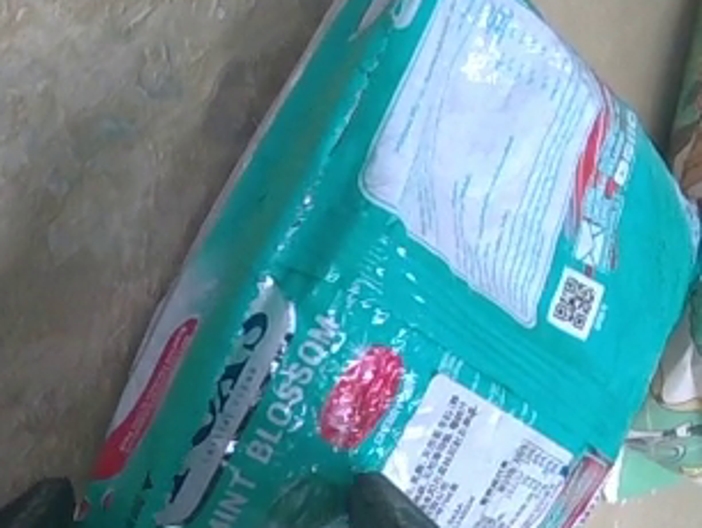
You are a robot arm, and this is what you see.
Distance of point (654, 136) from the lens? approx. 11.0 inches
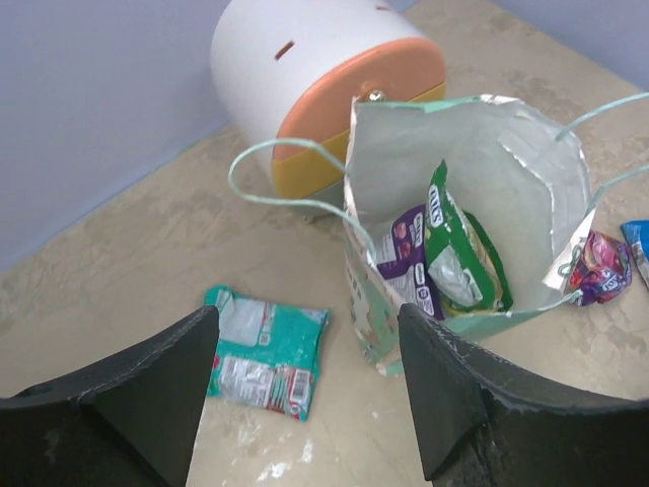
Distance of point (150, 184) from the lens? approx. 23.6 inches
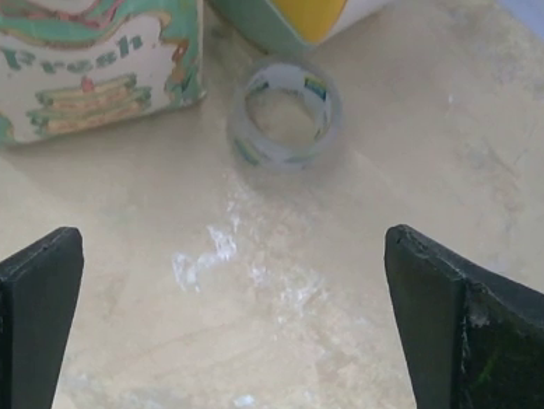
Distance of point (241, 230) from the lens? approx. 18.6 inches
